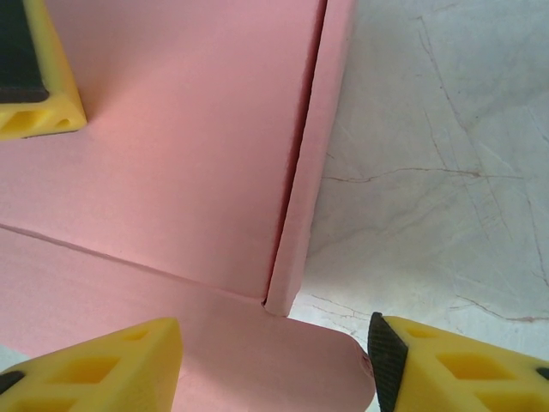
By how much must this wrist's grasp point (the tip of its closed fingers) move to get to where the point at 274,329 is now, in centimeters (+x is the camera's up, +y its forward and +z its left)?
(-0.1, 0.6, 0.0)

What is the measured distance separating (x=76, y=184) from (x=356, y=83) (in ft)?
0.356

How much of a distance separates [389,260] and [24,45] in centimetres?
12.6

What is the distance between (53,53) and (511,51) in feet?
0.446

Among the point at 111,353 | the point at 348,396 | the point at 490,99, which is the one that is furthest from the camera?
the point at 490,99

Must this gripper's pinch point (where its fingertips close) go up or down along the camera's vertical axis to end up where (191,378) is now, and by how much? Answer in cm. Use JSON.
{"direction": "down", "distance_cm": 1.8}

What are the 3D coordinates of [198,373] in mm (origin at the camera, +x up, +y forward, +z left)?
(-52, 104, 22)

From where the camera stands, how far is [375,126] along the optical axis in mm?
124

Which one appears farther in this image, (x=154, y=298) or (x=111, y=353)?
(x=154, y=298)

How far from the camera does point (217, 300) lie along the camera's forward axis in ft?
0.339

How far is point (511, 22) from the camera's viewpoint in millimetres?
110

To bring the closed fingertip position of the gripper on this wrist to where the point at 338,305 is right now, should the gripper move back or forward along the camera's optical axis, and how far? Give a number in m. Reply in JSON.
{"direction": "forward", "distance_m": 0.042}

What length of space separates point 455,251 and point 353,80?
0.073 m

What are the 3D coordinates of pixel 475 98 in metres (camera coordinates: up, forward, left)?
(0.037, 0.114, -0.070)

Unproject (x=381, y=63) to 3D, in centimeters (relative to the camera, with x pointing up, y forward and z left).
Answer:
(5.2, 12.1, -4.0)

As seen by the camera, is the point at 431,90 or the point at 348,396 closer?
the point at 348,396

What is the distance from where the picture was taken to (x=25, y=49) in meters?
0.074

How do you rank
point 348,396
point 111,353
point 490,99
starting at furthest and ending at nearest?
point 490,99, point 348,396, point 111,353

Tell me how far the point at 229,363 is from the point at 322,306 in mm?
48

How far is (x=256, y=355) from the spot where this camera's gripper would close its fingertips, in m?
0.013

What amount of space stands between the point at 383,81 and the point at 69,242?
127 mm

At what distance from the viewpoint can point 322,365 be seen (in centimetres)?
9.6

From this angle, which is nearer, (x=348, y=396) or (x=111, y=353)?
(x=111, y=353)

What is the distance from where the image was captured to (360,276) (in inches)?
5.16

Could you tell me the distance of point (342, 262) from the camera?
13.2 centimetres

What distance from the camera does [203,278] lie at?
105mm

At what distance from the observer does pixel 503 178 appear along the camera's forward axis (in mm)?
115
